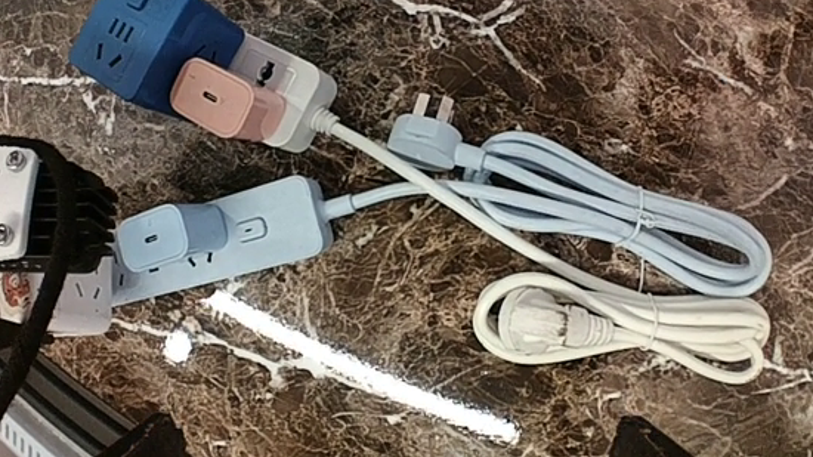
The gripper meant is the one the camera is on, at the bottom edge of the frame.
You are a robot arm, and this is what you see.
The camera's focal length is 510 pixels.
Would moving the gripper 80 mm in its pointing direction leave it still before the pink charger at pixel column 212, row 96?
yes

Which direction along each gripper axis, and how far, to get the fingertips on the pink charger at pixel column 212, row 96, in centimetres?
left 8.6 cm, up 3.3 cm, forward 15.4 cm

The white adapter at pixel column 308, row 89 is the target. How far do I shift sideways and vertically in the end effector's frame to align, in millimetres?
left 47 mm, up 26 mm

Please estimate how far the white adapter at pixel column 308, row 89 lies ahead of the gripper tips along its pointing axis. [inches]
7.6 in

